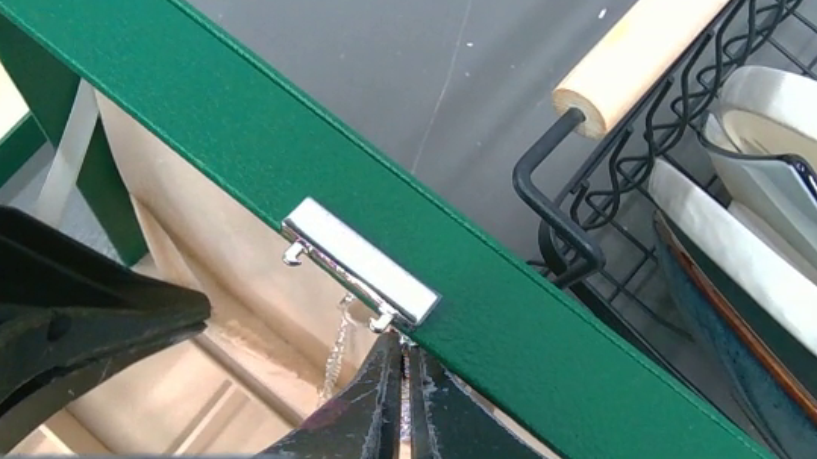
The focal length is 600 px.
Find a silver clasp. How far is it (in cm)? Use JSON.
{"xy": [359, 264], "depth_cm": 12.4}
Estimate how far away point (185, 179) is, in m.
0.203
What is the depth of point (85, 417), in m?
0.307
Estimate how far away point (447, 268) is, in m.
0.131
